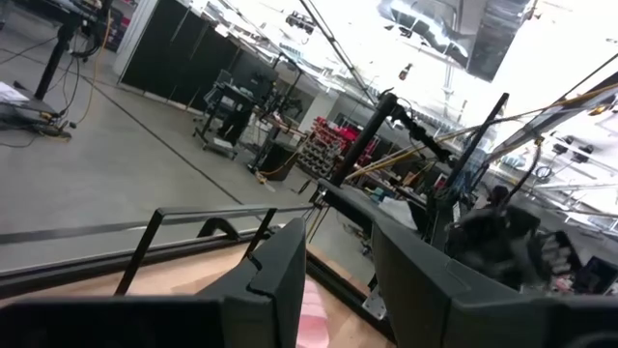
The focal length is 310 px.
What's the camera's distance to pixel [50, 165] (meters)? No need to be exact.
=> 2.13 m
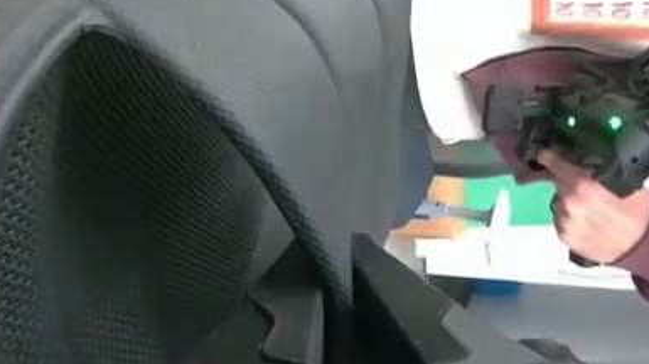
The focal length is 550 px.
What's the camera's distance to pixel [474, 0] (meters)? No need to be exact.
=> 0.64 m
